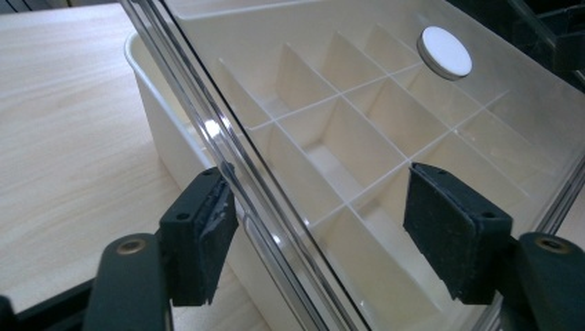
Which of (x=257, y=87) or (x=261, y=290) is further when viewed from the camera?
(x=257, y=87)

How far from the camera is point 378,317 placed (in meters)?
0.169

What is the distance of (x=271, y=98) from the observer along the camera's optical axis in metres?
0.246

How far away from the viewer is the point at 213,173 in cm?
9.2

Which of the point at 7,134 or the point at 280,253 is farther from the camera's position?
the point at 7,134

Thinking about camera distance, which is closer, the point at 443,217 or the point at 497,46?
the point at 443,217

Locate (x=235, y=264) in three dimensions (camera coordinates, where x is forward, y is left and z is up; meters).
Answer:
(0.154, 0.030, -0.051)

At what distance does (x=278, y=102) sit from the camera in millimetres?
246

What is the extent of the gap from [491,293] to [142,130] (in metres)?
0.213

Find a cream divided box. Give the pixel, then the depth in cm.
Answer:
(331, 151), 23.4 cm

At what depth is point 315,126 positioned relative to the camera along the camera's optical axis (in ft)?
0.708

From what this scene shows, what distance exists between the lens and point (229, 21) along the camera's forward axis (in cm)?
18.5

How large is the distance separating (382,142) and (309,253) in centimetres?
13.0

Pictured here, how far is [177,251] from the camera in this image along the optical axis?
0.220 ft

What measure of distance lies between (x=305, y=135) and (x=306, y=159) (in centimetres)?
5.5

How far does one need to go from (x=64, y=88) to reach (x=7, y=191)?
0.276 feet

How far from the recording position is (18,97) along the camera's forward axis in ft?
0.656

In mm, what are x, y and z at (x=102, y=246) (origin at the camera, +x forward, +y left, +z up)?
(161, 103, -43)
